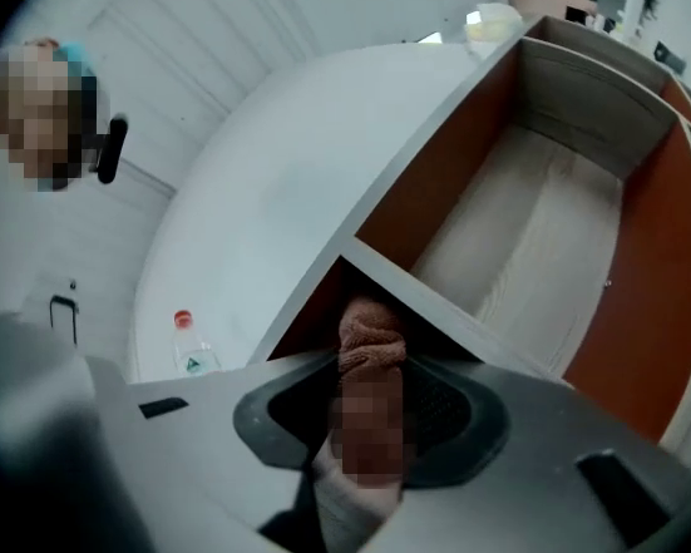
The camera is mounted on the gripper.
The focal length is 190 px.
What's the 3D distance the spot at pixel (292,112) to the cloth at (373,340)?
[A] 125.1 cm
[B] 65.5 cm
-> [B] 65.5 cm
Any idea how far the spot at pixel (396,388) is from the spot at pixel (271,149)?
[A] 27.7 cm
[B] 13.6 cm
[C] 56.2 cm
[D] 114.2 cm
-> [C] 56.2 cm
How far does the cloth at (373,340) lie from the point of view of this shot?
[A] 9.1 cm
[B] 16.2 cm
-> [A] 9.1 cm
Judging by depth only, is the spot at pixel (477,188) nearer to the viewer than the spot at pixel (292,112)?
[A] No
[B] Yes
-> [B] Yes
How much more distant than the spot at pixel (374,233) is the spot at pixel (327,122)?
[A] 41.4 cm
[B] 24.1 cm
-> [B] 24.1 cm
How far away does the spot at pixel (516,121) sit from the point where this was shot?
[A] 36.7 cm
[B] 56.2 cm
[C] 24.0 cm
[D] 15.7 cm
-> [D] 15.7 cm
The spot at pixel (271,149) is further than the spot at pixel (396,388) by how much?
[A] 7.6 cm
[B] 33.7 cm
[C] 71.0 cm
[D] 15.9 cm
-> [B] 33.7 cm
The spot at pixel (477,188) and the spot at pixel (374,233): distance?
[A] 44.3 cm
[B] 18.6 cm
[C] 28.7 cm
-> [B] 18.6 cm
